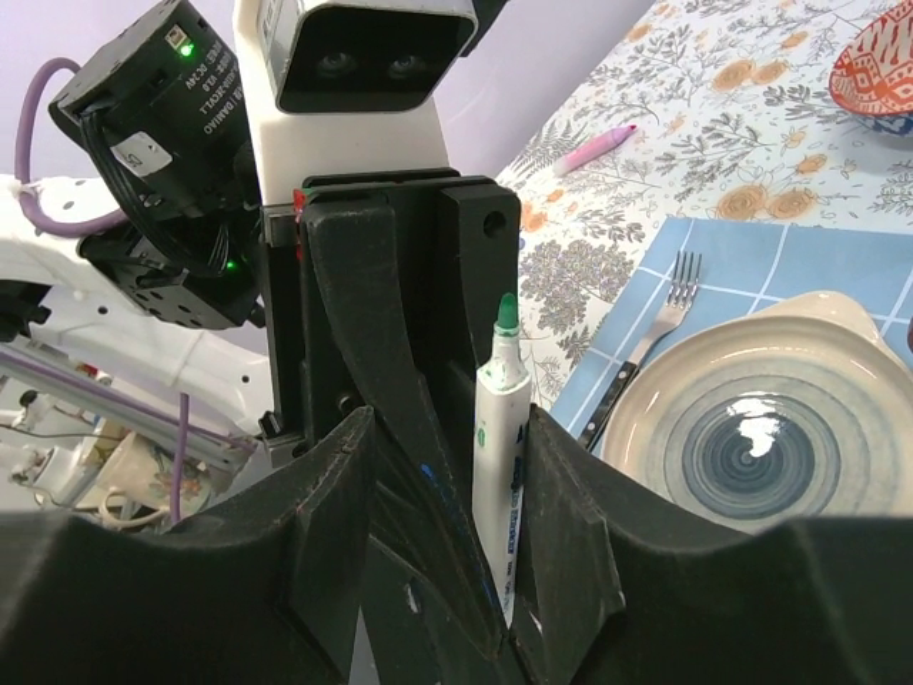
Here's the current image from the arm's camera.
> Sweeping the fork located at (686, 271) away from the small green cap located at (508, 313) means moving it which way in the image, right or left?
right
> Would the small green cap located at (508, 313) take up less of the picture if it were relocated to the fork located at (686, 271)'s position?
yes
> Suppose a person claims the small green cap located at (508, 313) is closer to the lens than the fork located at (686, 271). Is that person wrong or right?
right
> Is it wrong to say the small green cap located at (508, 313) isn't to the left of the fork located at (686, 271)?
yes
